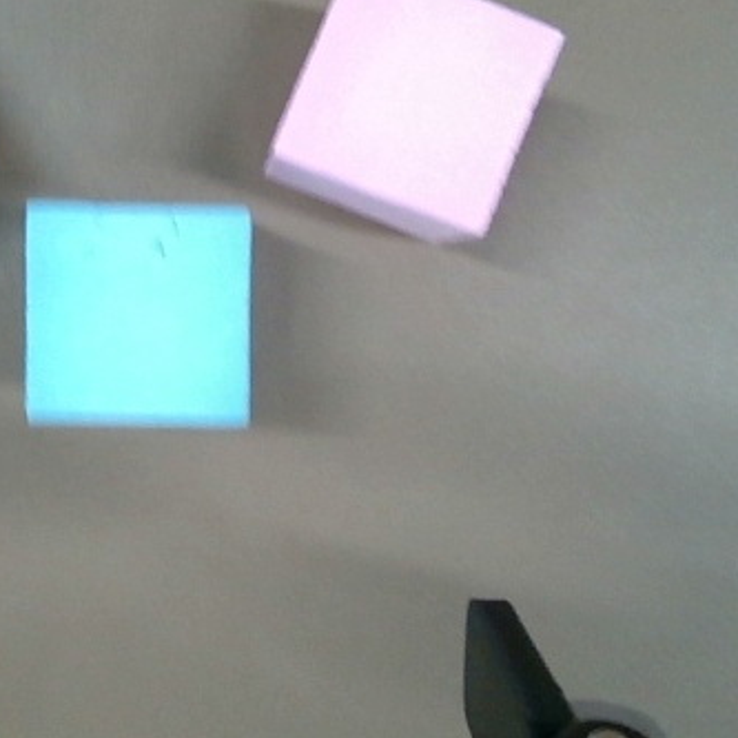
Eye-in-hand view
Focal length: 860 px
Is the light blue block near (138, 289) right of the gripper or left of it? -> left
How far are the gripper fingertips from the pink block near (424, 78), in millimeters? -> 153
how far till the fingertips are even with the light blue block near (138, 289)
(in millimeters) -> 75
